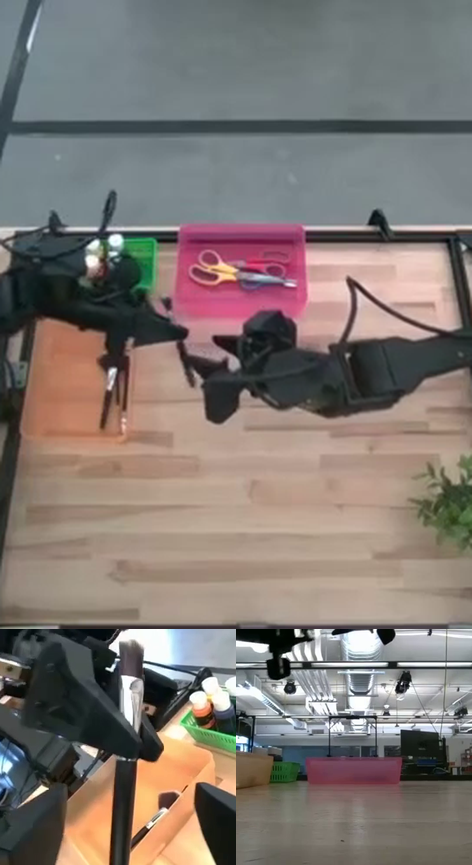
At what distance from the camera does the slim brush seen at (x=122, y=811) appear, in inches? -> ~5.2 inches
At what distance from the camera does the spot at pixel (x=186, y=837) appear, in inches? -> ~16.1 inches
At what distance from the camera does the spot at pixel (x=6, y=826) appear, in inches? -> ~2.7 inches
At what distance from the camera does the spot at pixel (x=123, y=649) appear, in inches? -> ~5.3 inches
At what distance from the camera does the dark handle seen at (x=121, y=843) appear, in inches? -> ~5.2 inches
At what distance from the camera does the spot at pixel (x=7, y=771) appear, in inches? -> ~94.3 inches
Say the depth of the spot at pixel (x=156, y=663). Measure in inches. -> ~110.0 inches
